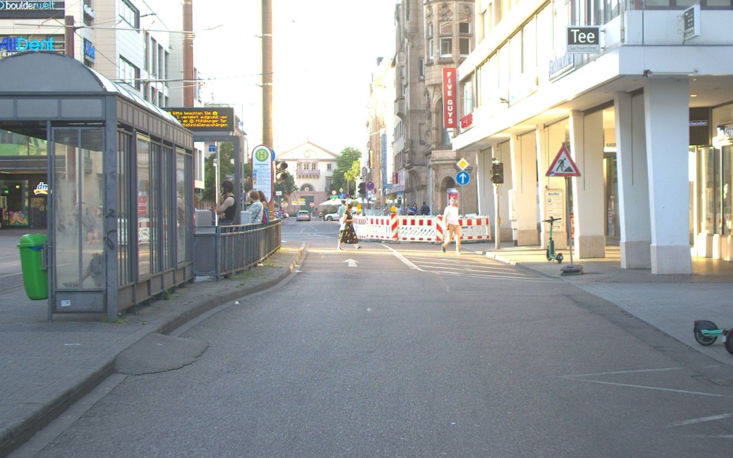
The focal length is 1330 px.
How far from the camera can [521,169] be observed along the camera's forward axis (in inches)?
2184

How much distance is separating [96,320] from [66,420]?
594cm

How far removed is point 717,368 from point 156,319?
21.1ft

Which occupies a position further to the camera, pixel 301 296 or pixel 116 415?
pixel 301 296

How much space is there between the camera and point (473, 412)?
32.2 ft

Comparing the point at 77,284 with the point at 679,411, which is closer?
the point at 679,411

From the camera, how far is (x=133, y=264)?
15261 mm

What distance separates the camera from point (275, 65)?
4664 centimetres

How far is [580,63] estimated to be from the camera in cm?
3328

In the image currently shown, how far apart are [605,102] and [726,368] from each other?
22792 millimetres

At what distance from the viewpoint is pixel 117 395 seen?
34.4 ft

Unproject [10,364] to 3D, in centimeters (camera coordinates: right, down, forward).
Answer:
(-300, 113, 1117)

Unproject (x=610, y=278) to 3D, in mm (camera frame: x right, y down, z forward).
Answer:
(5172, 1034, 28172)

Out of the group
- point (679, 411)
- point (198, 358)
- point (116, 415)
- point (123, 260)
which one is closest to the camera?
point (116, 415)

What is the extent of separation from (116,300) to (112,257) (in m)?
3.30

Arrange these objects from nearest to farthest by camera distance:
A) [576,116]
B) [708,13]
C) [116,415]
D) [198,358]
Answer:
[116,415]
[198,358]
[708,13]
[576,116]

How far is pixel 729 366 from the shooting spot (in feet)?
44.1

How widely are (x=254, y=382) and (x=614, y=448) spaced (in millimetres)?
3700

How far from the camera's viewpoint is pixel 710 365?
13.5 metres

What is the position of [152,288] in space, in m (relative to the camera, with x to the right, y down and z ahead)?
(-2.73, 0.75, 16.93)

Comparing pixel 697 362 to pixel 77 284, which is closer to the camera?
pixel 697 362

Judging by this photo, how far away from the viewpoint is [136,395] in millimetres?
10495

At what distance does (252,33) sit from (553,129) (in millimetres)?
11225
